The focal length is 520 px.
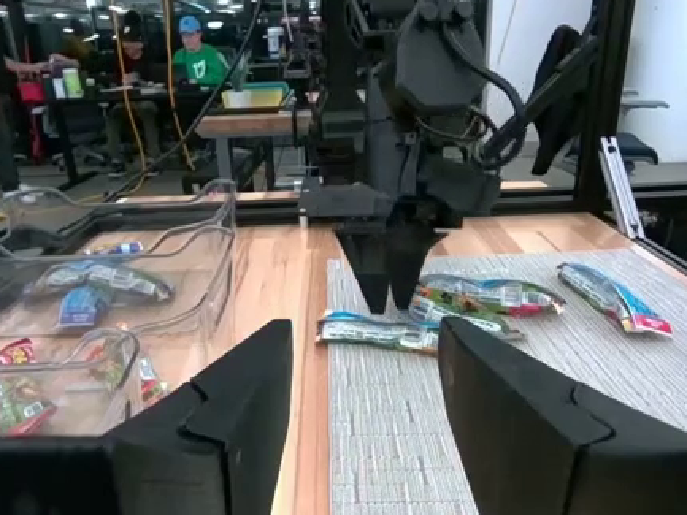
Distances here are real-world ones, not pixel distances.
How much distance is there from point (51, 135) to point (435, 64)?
13.089ft

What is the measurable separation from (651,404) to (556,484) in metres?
0.37

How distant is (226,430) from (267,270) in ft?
1.81

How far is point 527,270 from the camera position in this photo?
22.87 inches

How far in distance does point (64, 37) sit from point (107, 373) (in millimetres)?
3870

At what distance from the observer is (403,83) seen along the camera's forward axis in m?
0.34

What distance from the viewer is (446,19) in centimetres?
33.8

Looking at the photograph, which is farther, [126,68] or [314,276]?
[126,68]

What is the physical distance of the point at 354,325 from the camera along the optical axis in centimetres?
45.8

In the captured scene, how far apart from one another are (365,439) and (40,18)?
4.08 meters

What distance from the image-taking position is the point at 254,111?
2.09m

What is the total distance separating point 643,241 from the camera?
0.64 metres

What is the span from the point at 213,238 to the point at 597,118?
55.1 centimetres

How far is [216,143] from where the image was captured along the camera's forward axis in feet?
6.54

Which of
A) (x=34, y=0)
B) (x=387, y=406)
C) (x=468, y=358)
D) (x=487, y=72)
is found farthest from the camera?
(x=34, y=0)

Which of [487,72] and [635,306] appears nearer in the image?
[487,72]

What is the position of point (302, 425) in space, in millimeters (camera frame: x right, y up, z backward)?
(-29, -118, -361)

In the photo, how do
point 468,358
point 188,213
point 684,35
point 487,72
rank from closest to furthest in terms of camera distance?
point 468,358 < point 487,72 < point 188,213 < point 684,35

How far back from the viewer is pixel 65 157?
3.57 metres

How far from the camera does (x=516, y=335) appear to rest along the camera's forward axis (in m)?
0.44

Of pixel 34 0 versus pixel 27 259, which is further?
pixel 34 0

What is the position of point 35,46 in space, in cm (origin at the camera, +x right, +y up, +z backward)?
(-213.7, 146.5, -343.7)

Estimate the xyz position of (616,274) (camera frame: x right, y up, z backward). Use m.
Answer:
(0.292, -0.019, -0.560)
